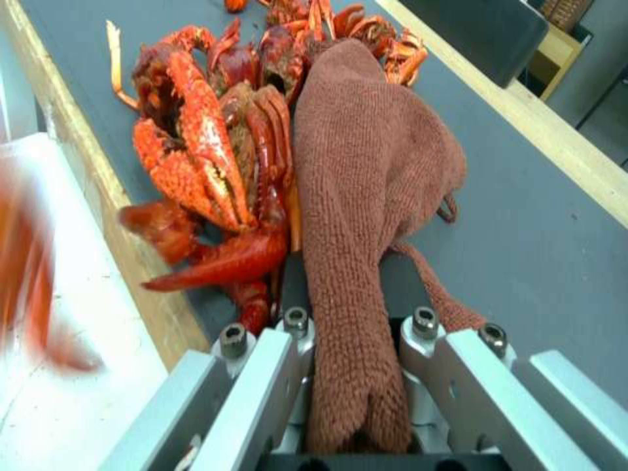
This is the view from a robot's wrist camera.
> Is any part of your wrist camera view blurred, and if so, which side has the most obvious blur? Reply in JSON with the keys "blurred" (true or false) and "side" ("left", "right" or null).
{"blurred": true, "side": "left"}
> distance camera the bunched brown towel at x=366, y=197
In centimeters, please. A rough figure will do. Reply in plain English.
From the viewpoint of this photo, the bunched brown towel at x=366, y=197 is 11 cm away.
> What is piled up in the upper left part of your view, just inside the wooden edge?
Red-orange crab or lobster claws and shells
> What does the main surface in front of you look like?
A dark grey top with light wooden edges
